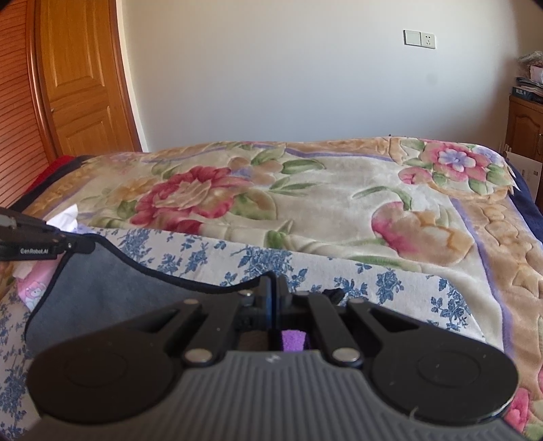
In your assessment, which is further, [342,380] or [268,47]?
[268,47]

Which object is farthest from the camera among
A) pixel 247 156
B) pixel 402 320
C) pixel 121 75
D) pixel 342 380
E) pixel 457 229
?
pixel 121 75

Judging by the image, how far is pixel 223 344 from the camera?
0.060 m

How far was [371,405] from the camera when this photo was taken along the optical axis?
3.8 cm

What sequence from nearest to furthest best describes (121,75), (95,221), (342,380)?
(342,380), (95,221), (121,75)

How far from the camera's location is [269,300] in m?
0.098

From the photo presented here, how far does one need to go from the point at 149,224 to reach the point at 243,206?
0.626ft

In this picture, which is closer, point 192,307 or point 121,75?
point 192,307

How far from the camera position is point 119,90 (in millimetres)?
1409

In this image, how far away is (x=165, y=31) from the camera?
1.198 meters

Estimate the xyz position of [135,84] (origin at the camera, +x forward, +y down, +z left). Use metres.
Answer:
(1.492, -1.047, 1.047)

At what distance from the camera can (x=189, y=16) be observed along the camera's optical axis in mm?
1108

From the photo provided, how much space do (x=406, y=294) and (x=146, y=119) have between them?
200.9cm

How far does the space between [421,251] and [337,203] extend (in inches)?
6.52

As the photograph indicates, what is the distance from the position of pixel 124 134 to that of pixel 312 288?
1.884 meters

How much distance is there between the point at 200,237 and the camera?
0.337m

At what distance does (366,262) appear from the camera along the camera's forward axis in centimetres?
27.5

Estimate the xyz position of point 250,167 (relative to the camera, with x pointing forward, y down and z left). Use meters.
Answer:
(0.593, -0.131, 0.055)

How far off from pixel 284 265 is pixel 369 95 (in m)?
1.235

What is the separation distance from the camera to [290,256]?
285 millimetres

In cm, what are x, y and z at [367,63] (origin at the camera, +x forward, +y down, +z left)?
(104.9, -82.4, -48.9)

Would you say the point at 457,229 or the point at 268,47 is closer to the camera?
the point at 457,229

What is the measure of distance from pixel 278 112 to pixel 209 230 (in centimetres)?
119.4
